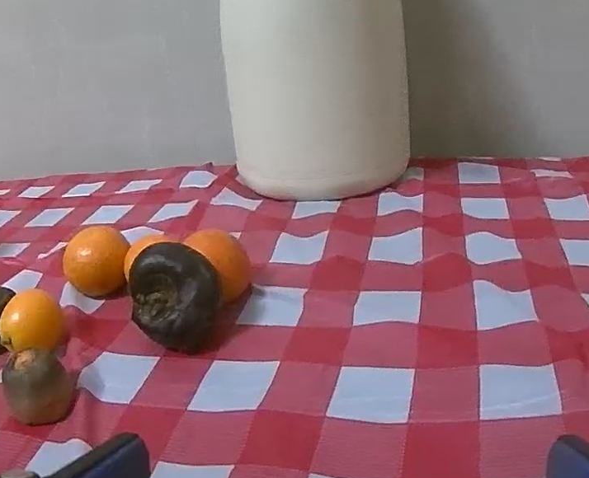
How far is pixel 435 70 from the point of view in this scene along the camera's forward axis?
19.13 inches

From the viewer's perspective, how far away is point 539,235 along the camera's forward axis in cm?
33.3

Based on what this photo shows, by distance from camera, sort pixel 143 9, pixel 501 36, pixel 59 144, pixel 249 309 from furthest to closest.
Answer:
pixel 59 144, pixel 143 9, pixel 501 36, pixel 249 309

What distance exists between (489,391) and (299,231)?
0.177m

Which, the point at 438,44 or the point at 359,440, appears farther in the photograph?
the point at 438,44

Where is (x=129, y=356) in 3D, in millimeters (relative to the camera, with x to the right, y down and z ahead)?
(-75, 52, 267)

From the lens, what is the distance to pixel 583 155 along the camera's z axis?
48.2 centimetres

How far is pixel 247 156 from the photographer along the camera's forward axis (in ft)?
1.386

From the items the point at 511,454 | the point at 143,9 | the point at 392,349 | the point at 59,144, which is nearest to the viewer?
the point at 511,454

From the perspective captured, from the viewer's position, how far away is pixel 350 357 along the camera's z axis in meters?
0.248

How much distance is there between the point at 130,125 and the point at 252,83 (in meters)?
0.218

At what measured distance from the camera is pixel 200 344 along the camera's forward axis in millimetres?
267

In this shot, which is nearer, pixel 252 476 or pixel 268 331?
pixel 252 476

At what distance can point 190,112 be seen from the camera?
0.554 metres

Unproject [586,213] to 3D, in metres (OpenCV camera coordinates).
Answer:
(0.181, -0.019, 0.353)

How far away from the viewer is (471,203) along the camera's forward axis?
385mm

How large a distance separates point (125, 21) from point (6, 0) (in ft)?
0.482

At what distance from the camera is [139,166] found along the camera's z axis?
0.588 meters

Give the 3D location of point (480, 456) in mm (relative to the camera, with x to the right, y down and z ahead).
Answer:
(61, 71, 186)

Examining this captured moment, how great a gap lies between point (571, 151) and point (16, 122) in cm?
54.4

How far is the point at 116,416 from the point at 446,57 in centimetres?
38.5

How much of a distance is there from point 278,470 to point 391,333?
90 millimetres

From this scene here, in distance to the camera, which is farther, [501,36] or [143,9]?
[143,9]
